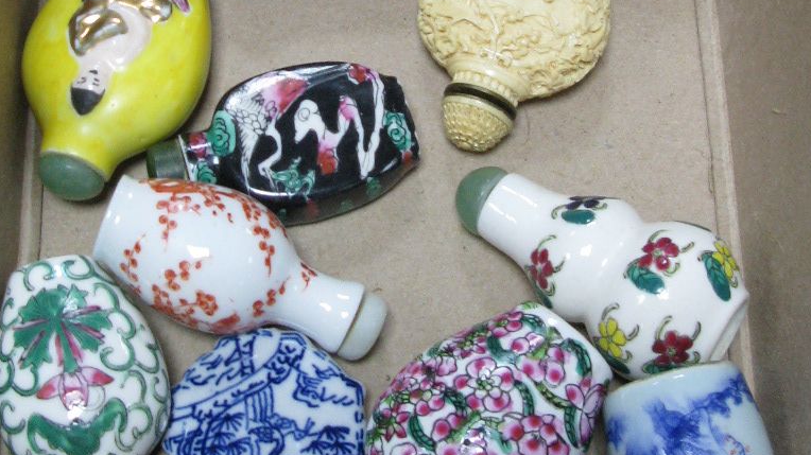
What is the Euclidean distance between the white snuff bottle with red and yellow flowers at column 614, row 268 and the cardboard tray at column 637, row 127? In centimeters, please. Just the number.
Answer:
6.6
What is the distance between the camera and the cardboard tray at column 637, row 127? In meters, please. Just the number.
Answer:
0.500
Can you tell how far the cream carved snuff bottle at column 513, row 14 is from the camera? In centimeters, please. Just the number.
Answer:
47.1
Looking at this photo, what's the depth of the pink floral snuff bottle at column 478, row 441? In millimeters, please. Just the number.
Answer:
424
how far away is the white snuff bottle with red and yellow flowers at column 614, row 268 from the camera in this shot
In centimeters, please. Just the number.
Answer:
44.4
